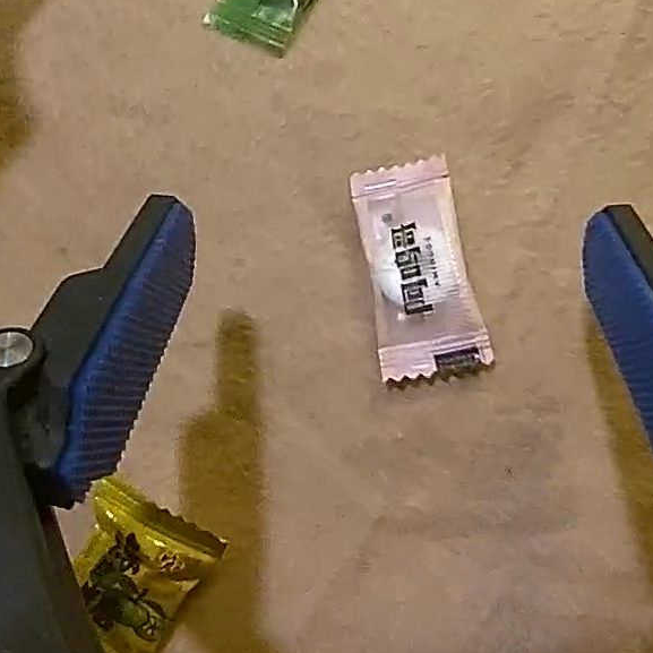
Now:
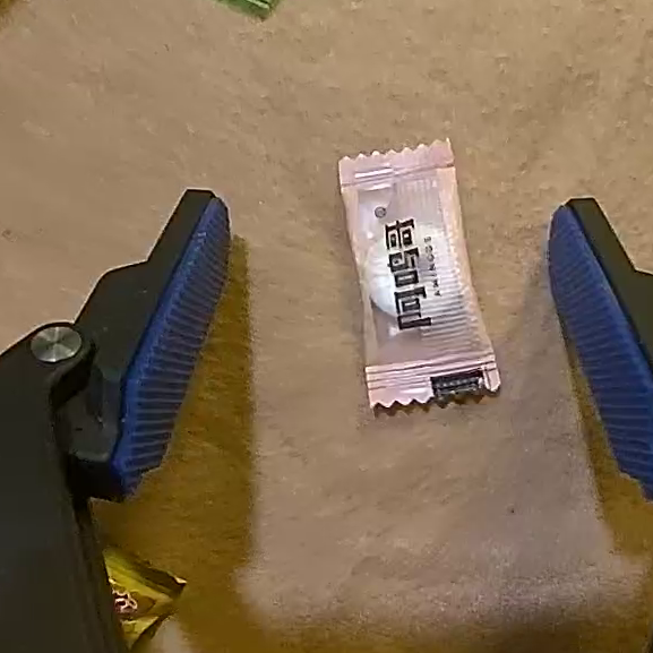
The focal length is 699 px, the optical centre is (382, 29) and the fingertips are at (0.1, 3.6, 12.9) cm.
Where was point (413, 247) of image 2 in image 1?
[415, 245]
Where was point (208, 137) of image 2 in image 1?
[235, 160]
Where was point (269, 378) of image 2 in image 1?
[293, 362]
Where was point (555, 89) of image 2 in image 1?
[533, 108]
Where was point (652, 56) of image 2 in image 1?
[620, 76]
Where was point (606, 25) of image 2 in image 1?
[577, 51]
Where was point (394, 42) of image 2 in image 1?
[394, 73]
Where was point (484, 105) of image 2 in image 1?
[472, 124]
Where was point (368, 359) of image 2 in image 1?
[379, 342]
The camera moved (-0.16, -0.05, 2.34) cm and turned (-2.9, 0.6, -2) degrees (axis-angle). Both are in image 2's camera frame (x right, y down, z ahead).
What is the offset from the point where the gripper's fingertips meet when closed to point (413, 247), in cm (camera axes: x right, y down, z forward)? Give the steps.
In image 1: (415, 245)
Lens distortion: small
With the camera's turn undone = (415, 245) rotated by (2.9, -0.6, 2) degrees = (400, 208)
Disparity in y = 208 - 247 = -39 px
Pixels from centre = 208 - 29 = 179 px
Depth = (focal length * move down - pixels from centre * move ahead) / disparity = (699 * (-0.05) - 179 * 2.34) / (-39) = (-34.95 - 418.86) / (-39) = -453.81 / (-39) = 11.6 cm
Right of the camera = (x - centre x) * depth / focal length = (413 - 382) * 11.6 / 699 = 0.5 cm
Down from the camera = (y - centre y) * depth / focal length = (247 - 29) * 11.6 / 699 = 3.6 cm
From the fingertips = (right, down, depth) - fingertips = (0.5, 3.6, 11.6) - (0.1, 3.6, 12.9) = (0.4, 0.0, -1.3) cm
Between the fingers? yes
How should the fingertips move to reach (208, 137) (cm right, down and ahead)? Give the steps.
In image 1: (235, 160)
Lens distortion: small
With the camera's turn undone = (235, 160) rotated by (2.9, -0.6, 2) degrees = (225, 119)
Disparity in y = 119 - 137 = -18 px
Pixels from centre = 119 - 29 = 90 px
Depth = (focal length * move down - pixels from centre * move ahead) / disparity = (699 * (-0.05) - 90 * 2.34) / (-18) = (-34.95 - 210.6) / (-18) = -245.55 / (-18) = 13.6 cm
Right of the camera = (x - centre x) * depth / focal length = (208 - 382) * 13.6 / 699 = -3.4 cm
Down from the camera = (y - centre y) * depth / focal length = (137 - 29) * 13.6 / 699 = 2.1 cm
From the fingertips = (right, down, depth) - fingertips = (-3.4, 2.1, 13.6) - (0.1, 3.6, 12.9) = (-3.5, -1.5, 0.7) cm
Between the fingers? maybe
